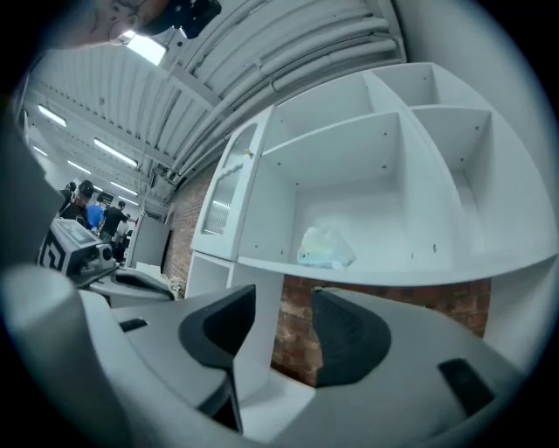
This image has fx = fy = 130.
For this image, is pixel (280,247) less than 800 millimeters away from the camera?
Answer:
Yes
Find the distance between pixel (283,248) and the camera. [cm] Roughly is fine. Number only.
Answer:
46
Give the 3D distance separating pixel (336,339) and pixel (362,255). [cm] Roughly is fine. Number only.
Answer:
35
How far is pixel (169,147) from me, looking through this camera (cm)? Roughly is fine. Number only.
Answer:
190
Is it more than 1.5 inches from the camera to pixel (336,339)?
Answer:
Yes
